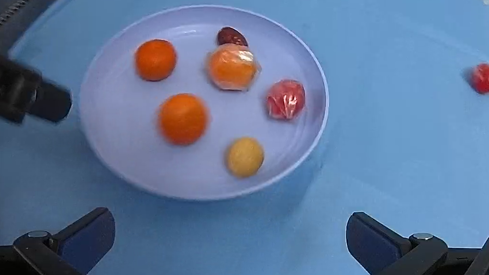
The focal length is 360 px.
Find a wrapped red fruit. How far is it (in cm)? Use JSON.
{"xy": [285, 99], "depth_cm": 27.1}
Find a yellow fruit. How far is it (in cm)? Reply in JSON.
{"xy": [244, 157], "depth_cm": 24.3}
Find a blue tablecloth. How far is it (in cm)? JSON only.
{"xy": [378, 191], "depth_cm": 25.1}
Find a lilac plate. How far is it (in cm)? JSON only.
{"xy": [119, 153], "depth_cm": 25.7}
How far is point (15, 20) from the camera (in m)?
0.31
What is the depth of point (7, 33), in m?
0.30
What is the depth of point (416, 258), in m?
0.08
